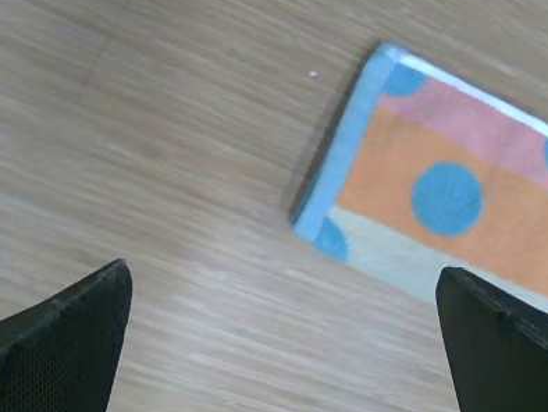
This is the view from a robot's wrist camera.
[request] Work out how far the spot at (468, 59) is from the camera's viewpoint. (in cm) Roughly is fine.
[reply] 32 centimetres
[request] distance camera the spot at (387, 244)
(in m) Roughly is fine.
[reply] 0.33 metres
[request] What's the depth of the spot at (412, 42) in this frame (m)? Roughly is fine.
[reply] 0.32 metres
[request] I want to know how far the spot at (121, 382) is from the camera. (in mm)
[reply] 322 millimetres
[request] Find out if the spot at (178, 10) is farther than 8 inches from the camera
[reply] Yes
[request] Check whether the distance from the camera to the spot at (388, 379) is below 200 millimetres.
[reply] No
